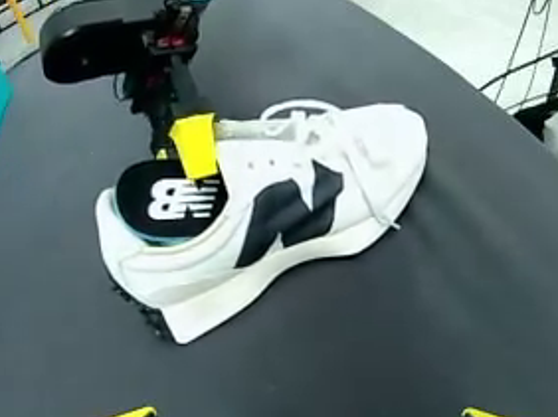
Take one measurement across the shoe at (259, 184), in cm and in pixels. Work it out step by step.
Actual size ≈ 12.0 cm
Edge pixels: (226, 120), (300, 262)
Size in the image = √((300 - 226)² + (262 - 120)²) = 160 px
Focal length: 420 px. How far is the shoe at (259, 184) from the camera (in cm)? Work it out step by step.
Depth = focal length × actual size / size in the image = 420 × 12.0 / 160 = 31.5 cm
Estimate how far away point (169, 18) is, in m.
0.224
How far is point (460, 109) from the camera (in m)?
0.432
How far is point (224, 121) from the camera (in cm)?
29.2
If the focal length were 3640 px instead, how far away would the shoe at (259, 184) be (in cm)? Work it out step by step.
Depth = focal length × actual size / size in the image = 3640 × 12.0 / 160 = 273.0 cm
